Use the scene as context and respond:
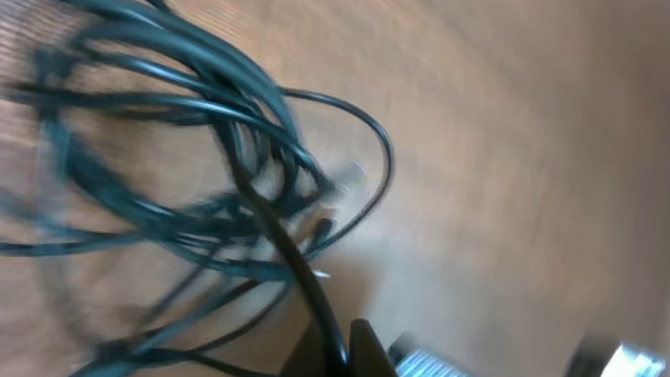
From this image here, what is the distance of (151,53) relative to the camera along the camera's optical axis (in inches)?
7.71

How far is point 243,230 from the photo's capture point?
226 millimetres

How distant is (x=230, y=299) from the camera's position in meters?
0.23

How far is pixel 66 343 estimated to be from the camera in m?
0.19

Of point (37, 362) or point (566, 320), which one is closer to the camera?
point (37, 362)

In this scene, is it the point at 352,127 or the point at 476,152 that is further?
the point at 476,152

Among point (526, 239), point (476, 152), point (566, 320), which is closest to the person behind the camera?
point (476, 152)

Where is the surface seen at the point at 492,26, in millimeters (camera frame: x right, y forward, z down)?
(119, 343, -122)

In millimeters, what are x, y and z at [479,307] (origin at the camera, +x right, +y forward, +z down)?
(115, 368, 95)

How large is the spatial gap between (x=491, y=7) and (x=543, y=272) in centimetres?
24.5

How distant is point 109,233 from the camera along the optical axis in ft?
0.63

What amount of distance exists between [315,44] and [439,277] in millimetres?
185

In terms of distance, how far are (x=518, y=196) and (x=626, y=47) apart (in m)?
0.27

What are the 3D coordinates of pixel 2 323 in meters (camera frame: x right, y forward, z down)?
(-0.122, 0.172, 0.049)

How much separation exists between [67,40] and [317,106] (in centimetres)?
11.9

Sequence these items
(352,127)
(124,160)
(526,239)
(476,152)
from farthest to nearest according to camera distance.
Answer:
(526,239), (476,152), (352,127), (124,160)

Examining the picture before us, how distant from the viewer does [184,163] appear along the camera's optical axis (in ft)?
0.68

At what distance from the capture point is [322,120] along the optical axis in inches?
9.96

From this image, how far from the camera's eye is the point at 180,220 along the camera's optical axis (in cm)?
20.9

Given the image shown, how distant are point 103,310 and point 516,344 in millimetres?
350

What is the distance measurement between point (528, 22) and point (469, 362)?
279 mm

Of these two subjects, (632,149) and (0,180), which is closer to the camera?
(0,180)

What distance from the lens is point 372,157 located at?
27.9 centimetres
